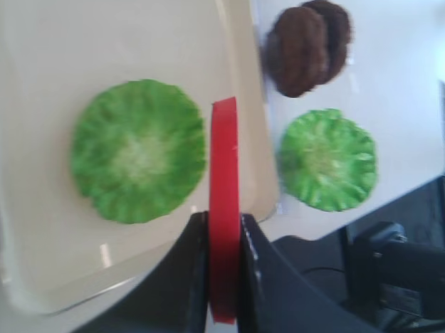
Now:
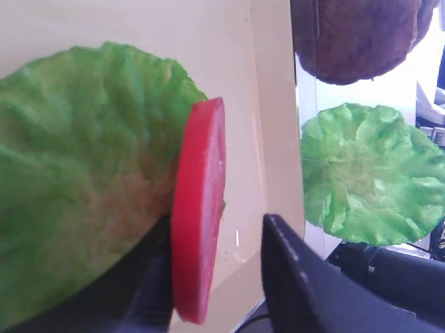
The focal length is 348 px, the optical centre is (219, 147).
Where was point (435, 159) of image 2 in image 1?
[363, 139]
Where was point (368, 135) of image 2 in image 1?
[323, 130]
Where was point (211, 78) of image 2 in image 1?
[206, 96]
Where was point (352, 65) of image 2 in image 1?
[295, 84]
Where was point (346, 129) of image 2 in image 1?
[310, 128]
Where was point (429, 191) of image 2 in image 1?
[364, 162]
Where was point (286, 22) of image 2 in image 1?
[253, 62]
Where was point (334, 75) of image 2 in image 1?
[290, 91]
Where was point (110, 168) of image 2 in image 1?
[144, 133]
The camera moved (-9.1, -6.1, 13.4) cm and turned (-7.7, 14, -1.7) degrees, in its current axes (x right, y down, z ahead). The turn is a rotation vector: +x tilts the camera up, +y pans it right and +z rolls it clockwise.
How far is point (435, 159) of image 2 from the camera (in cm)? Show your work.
Same point in image 1: (363, 139)
Lens distortion: small
With the camera's turn undone = (363, 139) rotated by (7.7, -14, 1.7) degrees = (273, 97)
Disparity in x = 273 - 435 = -162 px
Pixels from centre = 273 - 219 = 54 px
Depth = (focal length * move right - pixels from centre * move ahead) / disparity = (348 * (-9.1) - 54 * 13.4) / (-162) = (-3166.8 - 723.6) / (-162) = -3890.4 / (-162) = 24.0 cm
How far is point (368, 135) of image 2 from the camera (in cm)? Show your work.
Same point in image 1: (323, 130)
Lens distortion: small
With the camera's turn undone = (323, 130) rotated by (7.7, -14, 1.7) degrees = (237, 86)
Disparity in x = 237 - 368 = -131 px
Pixels from centre = 237 - 219 = 18 px
Depth = (focal length * move right - pixels from centre * move ahead) / disparity = (348 * (-9.1) - 18 * 13.4) / (-131) = (-3166.8 - 241.2) / (-131) = -3408 / (-131) = 26.0 cm
